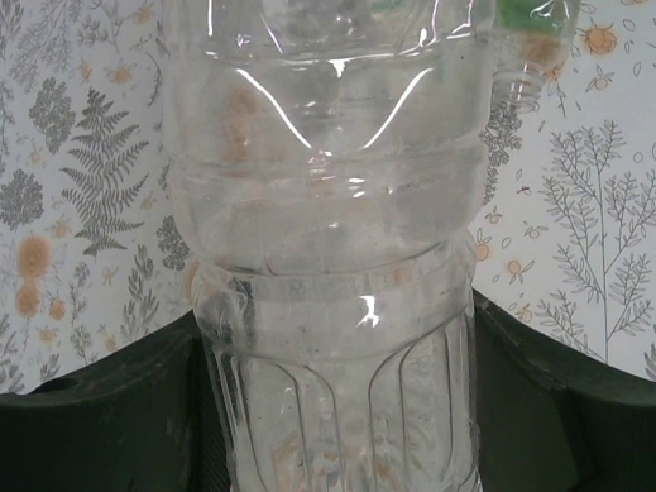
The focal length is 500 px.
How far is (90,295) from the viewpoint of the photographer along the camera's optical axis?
46.0 centimetres

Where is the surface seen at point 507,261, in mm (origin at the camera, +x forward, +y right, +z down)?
(338, 125, 10)

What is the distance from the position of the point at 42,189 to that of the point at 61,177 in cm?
2.5

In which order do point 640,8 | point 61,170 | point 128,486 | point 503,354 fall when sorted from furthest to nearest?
point 61,170
point 640,8
point 503,354
point 128,486

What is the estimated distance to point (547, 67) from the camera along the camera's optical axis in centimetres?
32.9

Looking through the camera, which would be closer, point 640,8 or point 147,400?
point 147,400

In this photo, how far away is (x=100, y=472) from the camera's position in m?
0.066

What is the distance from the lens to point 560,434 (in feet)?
0.225

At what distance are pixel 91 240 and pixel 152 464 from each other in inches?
16.83

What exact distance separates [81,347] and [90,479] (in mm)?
444

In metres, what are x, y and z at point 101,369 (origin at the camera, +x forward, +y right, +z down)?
(0.087, -0.039, 0.021)

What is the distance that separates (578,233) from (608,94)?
96 millimetres

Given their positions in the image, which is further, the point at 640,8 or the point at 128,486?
the point at 640,8

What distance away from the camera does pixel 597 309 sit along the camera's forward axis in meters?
0.318

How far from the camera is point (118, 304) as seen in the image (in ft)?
1.473

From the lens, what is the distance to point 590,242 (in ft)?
1.053

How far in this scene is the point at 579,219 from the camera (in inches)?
12.74

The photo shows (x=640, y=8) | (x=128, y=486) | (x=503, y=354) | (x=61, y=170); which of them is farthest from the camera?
(x=61, y=170)

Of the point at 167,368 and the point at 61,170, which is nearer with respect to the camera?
the point at 167,368

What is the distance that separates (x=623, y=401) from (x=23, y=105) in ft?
1.895

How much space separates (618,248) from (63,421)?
340 millimetres

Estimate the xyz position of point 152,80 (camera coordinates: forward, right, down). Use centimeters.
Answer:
(44.7, -15.8, -14.9)

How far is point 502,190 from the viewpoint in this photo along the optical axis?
1.120 feet
